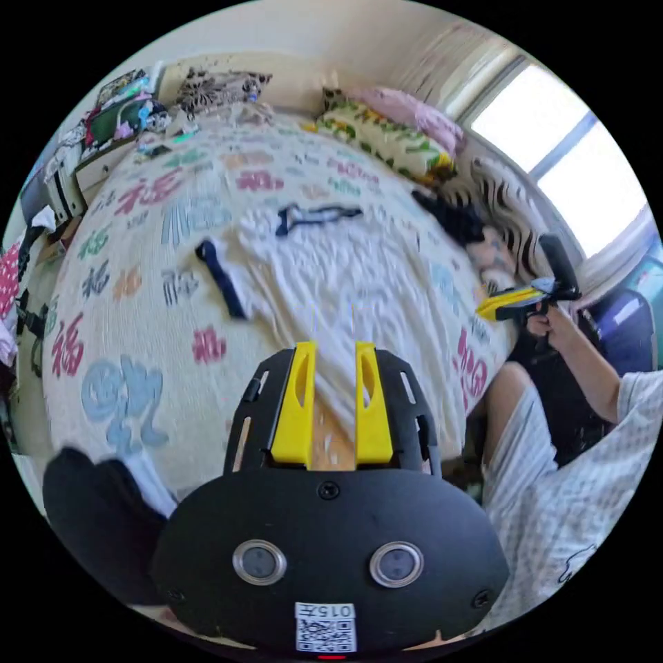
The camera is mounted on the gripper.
Query: what is distance of the point at <167, 324> to the camera
Answer in cm.
Result: 23.2 centimetres
Query: Need depth of the point at <262, 320> from the camera. Answer in cm.
Result: 29.1 centimetres
Query: Which lies at the greater depth: the point at <410, 349> or the point at <241, 289>?
Result: The point at <410, 349>
Query: Under 30 centimetres from the camera, the point at <486, 339>? Write 1 for yes and 0 for no.
Result: 0
